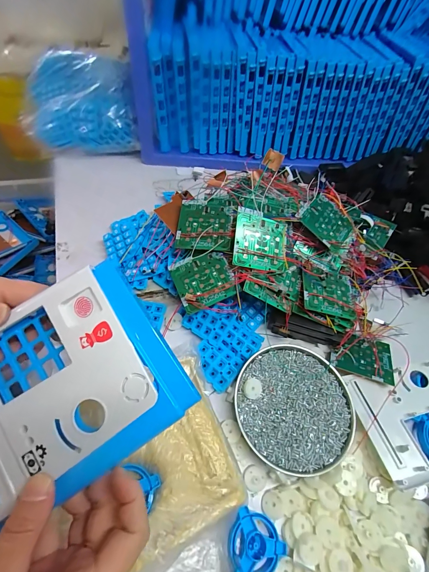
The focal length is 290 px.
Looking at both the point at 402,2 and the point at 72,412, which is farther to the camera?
the point at 402,2

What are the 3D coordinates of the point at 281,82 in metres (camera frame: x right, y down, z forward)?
(0.111, -0.339, 0.478)

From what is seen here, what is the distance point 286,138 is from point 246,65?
14.9 centimetres

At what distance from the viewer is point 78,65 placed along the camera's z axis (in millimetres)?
545

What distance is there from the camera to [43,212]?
0.874 metres

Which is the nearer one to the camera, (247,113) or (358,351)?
(358,351)

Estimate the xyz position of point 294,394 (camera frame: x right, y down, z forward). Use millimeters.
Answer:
(97, 131, 347)

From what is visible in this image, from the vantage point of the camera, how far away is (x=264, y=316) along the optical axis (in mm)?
397

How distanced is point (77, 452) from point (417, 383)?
381 millimetres

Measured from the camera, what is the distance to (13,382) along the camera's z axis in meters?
0.209

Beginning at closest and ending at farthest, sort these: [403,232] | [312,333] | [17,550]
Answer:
[17,550], [312,333], [403,232]

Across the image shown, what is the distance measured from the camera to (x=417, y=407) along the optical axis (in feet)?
1.109

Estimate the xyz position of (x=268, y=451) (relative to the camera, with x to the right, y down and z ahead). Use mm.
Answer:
(57, 174, 302)

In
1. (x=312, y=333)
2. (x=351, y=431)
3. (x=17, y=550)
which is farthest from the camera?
(x=312, y=333)

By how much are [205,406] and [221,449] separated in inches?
1.73

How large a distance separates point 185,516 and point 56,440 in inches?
5.65

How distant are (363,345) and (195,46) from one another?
490 millimetres

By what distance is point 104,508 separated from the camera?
0.199 meters

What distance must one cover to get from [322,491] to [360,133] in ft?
1.945

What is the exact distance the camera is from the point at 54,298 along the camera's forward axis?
202 millimetres

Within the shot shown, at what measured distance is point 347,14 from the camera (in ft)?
1.727

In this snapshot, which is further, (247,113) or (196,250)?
(247,113)

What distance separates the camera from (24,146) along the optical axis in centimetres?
147.4
